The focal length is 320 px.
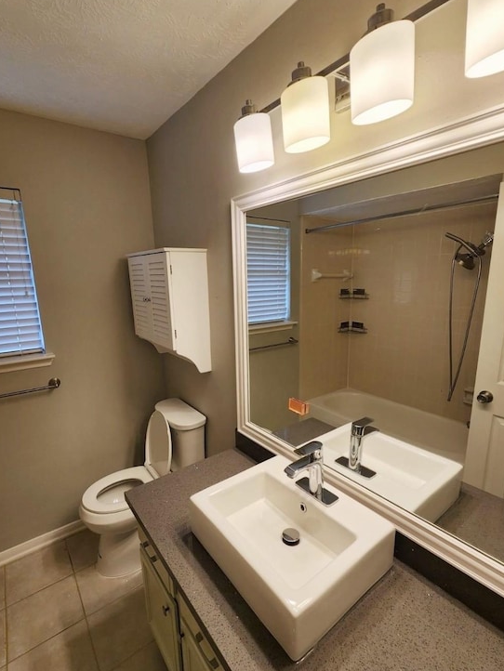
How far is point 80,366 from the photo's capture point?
1.96 m

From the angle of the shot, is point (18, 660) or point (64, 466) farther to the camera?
point (64, 466)

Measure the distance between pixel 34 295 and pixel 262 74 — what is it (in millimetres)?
1573

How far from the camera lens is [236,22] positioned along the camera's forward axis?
1076mm

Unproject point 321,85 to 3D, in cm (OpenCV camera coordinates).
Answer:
(18, -65, 84)

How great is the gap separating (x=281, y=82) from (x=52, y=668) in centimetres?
249

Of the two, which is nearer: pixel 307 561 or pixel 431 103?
pixel 431 103

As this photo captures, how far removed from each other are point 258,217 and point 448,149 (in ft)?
2.39

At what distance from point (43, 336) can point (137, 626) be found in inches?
61.7

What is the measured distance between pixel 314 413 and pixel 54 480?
1.71 meters

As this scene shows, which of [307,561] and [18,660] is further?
[18,660]

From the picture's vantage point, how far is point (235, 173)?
1336mm

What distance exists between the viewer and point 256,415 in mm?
1456

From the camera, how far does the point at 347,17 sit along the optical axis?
0.87 m

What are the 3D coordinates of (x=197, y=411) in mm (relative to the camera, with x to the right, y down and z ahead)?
(-322, 452, 1885)

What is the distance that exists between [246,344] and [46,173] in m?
1.45

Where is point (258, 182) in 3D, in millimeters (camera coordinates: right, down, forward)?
(28, -588, 1231)

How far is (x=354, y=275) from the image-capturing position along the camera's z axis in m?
1.14

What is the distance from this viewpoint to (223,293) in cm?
151

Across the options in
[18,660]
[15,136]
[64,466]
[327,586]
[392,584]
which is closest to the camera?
[327,586]

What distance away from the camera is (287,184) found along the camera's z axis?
1.11 m

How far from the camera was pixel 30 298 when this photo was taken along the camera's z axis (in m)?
1.79

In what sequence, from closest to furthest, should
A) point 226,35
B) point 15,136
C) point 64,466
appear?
point 226,35 → point 15,136 → point 64,466
